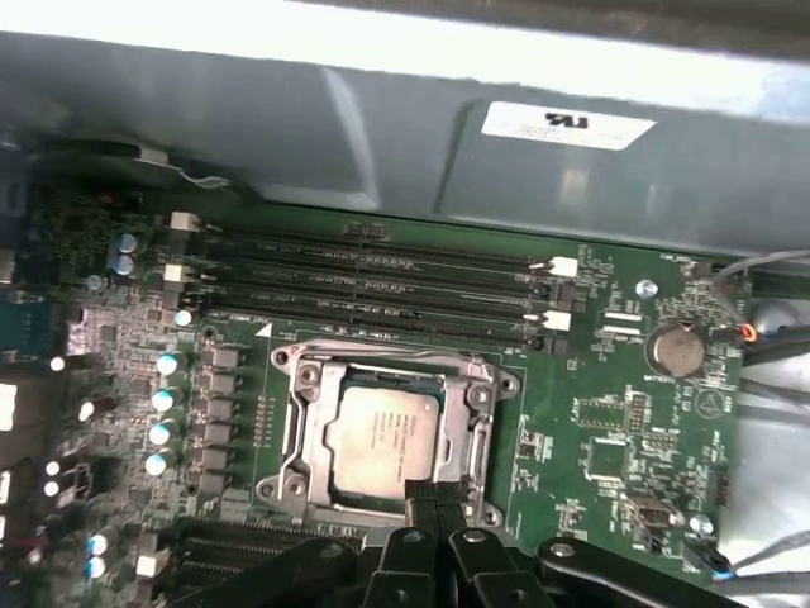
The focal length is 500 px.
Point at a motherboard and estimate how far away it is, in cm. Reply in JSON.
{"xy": [271, 364], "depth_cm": 21.0}
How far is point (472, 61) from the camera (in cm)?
6.0
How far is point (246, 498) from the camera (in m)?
0.211
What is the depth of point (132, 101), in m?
0.124
